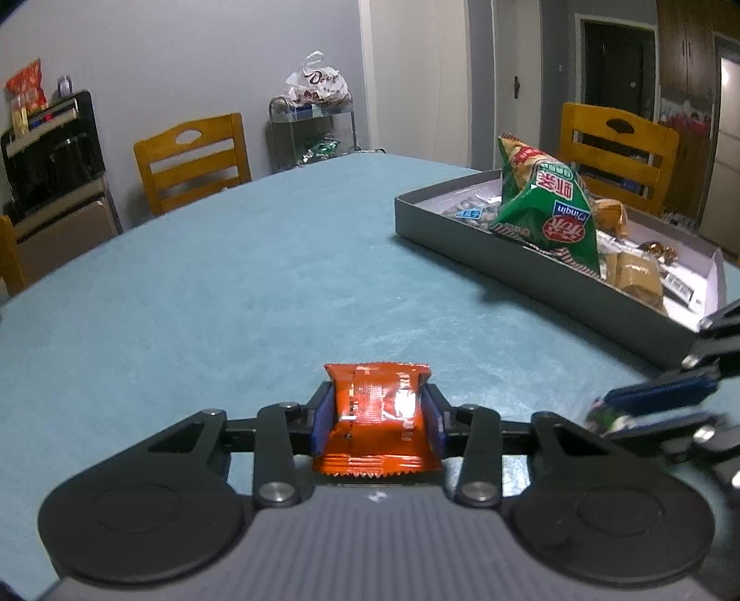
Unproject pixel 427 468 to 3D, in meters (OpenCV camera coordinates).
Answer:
(0.021, 0.066, 0.128)

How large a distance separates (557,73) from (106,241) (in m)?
4.089

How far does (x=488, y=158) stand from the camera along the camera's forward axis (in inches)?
98.94

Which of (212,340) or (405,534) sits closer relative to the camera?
(405,534)

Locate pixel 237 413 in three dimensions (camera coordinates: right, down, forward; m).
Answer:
(-0.076, 0.060, 0.173)

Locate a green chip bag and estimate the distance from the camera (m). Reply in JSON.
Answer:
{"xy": [551, 212], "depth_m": 0.221}

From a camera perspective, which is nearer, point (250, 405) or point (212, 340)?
point (250, 405)

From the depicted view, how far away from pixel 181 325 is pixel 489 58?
110.59 inches

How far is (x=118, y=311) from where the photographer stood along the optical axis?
10.52 inches

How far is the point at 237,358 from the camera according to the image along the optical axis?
20.9 centimetres

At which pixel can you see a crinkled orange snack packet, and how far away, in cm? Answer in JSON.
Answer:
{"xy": [376, 416], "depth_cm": 13.3}

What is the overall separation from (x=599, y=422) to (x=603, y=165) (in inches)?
44.79

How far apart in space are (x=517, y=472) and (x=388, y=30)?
218.5cm

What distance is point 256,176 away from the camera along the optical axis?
1.429 meters

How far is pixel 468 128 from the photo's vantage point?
7.136 ft

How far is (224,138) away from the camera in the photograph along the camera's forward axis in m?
1.100

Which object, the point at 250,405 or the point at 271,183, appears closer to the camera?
the point at 250,405

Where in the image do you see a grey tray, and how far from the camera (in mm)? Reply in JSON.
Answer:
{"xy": [532, 272], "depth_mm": 226}

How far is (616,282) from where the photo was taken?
8.12 inches

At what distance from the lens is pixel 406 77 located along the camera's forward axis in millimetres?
1797
